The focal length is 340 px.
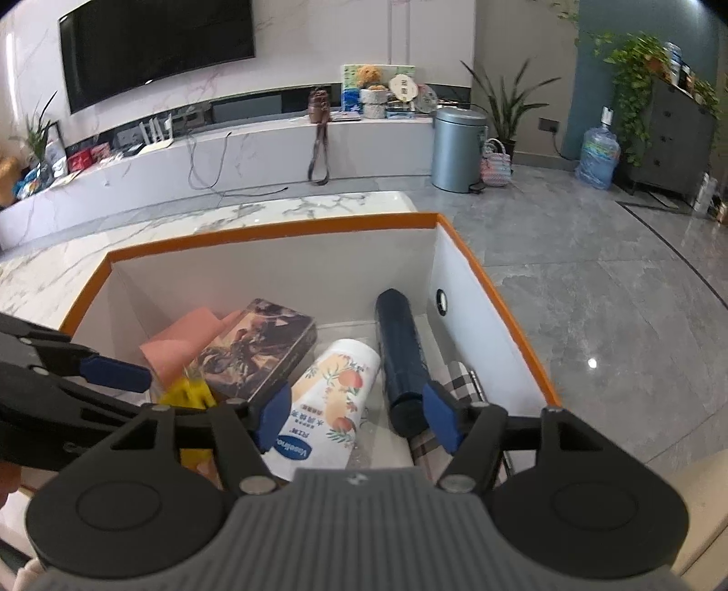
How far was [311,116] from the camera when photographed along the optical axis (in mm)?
1459

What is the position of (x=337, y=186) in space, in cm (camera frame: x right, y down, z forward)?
(-10.3, -57.3, 156.6)

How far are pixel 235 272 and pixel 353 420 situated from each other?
0.159m

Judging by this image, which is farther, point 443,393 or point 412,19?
point 412,19

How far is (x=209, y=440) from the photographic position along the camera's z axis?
0.289ft

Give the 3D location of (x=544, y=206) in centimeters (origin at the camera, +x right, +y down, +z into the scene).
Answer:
(91.9, -49.4, 146.4)

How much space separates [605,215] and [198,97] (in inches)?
89.83

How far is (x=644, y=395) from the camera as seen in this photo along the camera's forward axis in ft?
2.171

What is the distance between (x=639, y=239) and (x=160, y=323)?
1.923 meters

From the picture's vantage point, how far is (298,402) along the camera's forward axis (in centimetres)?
18.6

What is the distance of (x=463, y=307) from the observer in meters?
0.236

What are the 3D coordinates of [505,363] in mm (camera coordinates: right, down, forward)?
(82, 32, 178)

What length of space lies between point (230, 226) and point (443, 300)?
1.182 ft

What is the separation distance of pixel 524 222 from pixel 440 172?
46.6 centimetres

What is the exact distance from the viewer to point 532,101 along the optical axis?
162.5 centimetres

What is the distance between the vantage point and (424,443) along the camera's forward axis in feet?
0.642

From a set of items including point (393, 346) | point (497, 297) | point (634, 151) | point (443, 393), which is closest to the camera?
point (443, 393)

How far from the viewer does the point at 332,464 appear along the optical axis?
158 millimetres

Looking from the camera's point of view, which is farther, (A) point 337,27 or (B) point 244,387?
(A) point 337,27

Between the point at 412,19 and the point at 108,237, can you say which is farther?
the point at 412,19

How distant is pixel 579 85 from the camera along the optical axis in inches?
59.32

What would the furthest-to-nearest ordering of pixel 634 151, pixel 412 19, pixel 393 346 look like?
1. pixel 634 151
2. pixel 412 19
3. pixel 393 346

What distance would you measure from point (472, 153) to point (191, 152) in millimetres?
1347
